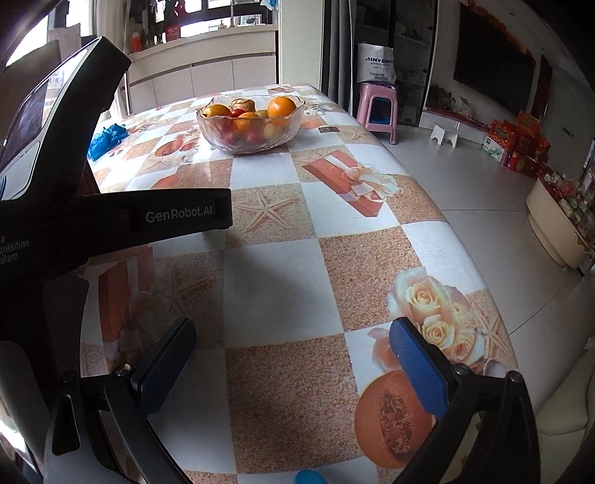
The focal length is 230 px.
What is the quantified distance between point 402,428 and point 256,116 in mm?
293

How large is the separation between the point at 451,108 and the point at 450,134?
1.371ft

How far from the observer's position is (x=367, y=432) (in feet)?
0.24

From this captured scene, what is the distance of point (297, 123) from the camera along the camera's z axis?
0.746 ft

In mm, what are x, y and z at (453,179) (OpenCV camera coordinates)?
(1123, -466, 1343)

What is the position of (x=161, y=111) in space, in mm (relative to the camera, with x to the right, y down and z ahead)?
(-338, -337, 439)

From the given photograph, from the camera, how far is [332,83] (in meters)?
1.24

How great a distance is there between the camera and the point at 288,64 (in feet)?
3.68

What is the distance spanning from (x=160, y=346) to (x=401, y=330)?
0.10 m

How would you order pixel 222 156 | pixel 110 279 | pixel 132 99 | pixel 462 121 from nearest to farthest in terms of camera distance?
pixel 110 279 → pixel 222 156 → pixel 132 99 → pixel 462 121

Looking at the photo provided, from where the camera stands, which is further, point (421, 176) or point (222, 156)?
point (421, 176)

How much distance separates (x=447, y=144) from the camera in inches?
72.67

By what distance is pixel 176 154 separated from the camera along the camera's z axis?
0.25m

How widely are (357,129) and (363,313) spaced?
0.842ft

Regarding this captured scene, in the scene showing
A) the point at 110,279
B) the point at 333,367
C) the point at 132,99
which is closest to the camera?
the point at 333,367

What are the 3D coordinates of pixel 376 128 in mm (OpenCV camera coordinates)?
(588, -852, 1496)

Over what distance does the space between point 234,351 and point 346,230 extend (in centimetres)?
10.6

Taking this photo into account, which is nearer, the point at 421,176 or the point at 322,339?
the point at 322,339

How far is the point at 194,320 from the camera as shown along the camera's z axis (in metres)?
0.11

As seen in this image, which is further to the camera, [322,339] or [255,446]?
[322,339]

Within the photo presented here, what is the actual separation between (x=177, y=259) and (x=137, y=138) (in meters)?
0.34

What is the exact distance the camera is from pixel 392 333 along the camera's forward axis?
0.10 metres

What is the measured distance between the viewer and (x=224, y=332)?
0.357 ft
